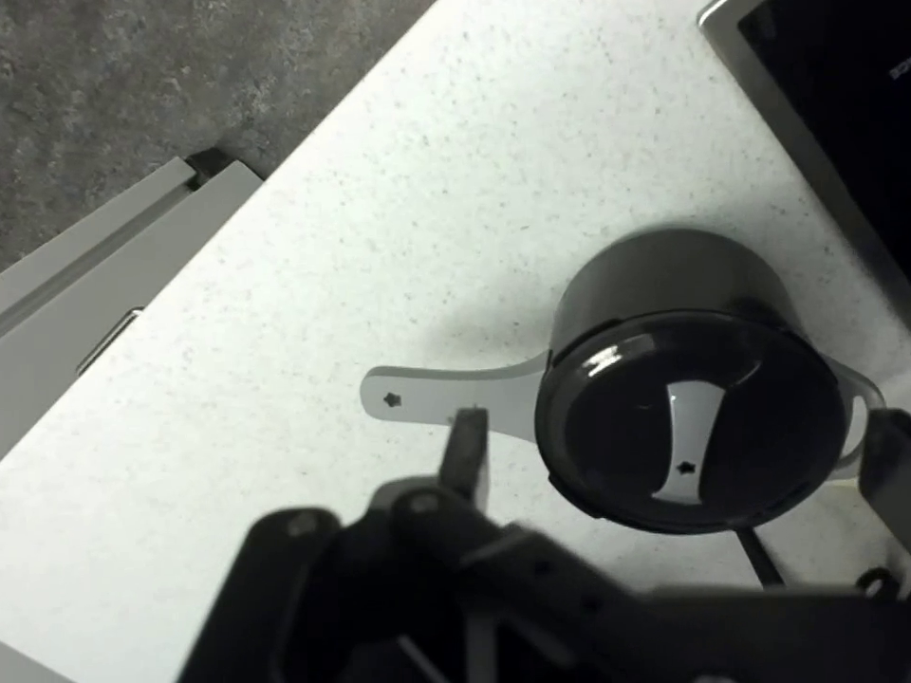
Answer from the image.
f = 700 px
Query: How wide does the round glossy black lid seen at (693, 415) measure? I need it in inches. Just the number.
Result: 4.4
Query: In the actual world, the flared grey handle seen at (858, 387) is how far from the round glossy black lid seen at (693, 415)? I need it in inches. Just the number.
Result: 2.6
